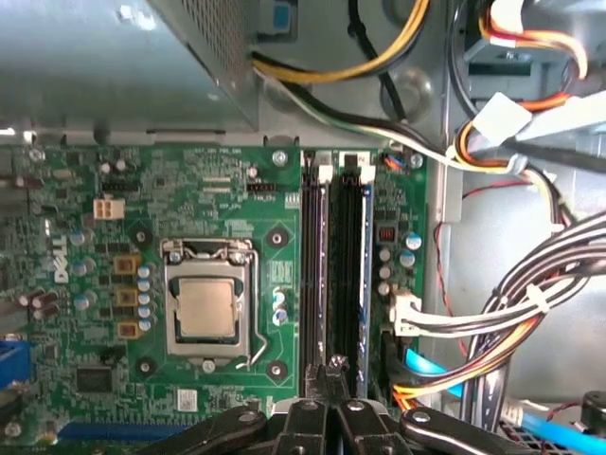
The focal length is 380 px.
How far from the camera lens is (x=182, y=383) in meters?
0.214

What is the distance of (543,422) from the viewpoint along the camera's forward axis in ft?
0.584

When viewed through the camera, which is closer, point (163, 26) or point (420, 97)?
point (163, 26)

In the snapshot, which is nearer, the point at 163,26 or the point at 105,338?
the point at 163,26

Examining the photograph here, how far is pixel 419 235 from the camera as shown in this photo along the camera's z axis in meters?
0.204

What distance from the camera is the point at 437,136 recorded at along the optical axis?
0.209m

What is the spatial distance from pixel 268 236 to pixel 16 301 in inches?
5.67

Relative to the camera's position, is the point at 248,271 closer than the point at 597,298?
Yes

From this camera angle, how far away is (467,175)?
0.213m

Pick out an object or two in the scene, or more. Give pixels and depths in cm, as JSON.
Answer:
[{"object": "green motherboard", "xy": [124, 238], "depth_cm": 20.7}, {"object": "grey metal power supply box", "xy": [124, 66], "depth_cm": 10.1}, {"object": "silver processor socket", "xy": [206, 307], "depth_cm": 20.4}]

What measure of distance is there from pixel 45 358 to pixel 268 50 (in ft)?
0.709

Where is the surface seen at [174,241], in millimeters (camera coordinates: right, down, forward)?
(-69, 5, 203)

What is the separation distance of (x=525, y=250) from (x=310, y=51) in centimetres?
16.9

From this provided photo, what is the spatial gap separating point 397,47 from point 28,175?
0.200 meters

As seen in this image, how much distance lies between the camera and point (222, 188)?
0.204 metres

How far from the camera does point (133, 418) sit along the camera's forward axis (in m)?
0.217

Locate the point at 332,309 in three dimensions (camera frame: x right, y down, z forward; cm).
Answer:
(1.7, 4.1, 20.3)

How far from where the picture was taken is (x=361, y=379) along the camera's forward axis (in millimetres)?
190
